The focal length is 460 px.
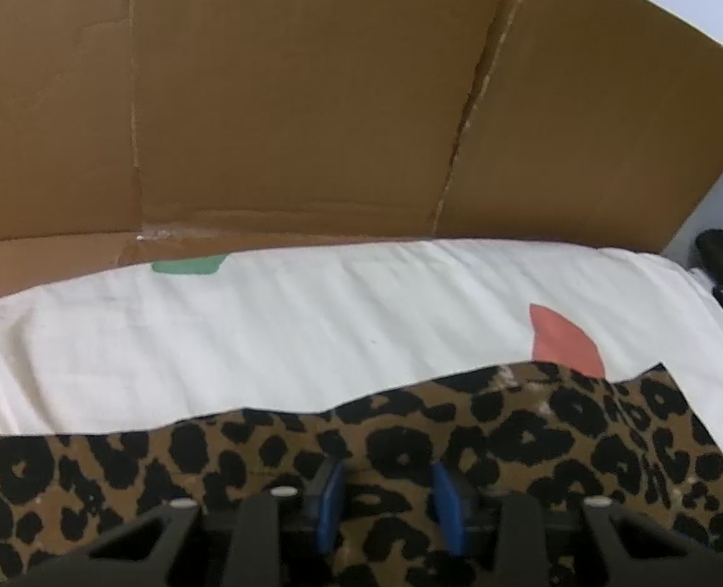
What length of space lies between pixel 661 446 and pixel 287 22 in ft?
0.94

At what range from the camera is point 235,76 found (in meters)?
0.21

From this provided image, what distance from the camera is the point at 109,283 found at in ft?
0.72

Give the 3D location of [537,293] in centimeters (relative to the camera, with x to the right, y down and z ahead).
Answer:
(10.7, -0.2, 26.1)

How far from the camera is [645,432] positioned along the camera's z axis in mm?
185

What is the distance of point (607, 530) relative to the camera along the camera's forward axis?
0.220 feet

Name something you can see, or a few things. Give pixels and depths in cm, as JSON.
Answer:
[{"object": "brown cardboard wall", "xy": [297, 101], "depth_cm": 23.4}, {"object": "white bed sheet", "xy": [264, 325], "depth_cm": 21.4}]

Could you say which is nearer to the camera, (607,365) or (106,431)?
(106,431)

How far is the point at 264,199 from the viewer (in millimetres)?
270

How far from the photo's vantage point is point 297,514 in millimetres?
91

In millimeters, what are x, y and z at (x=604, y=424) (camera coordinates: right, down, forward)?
(103, 54, 166)

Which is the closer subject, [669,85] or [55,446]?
[55,446]

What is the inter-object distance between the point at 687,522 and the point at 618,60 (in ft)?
0.86

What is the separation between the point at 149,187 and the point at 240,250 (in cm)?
6.8

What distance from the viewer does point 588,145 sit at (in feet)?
0.88

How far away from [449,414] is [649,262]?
257mm

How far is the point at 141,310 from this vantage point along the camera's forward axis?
0.21 metres
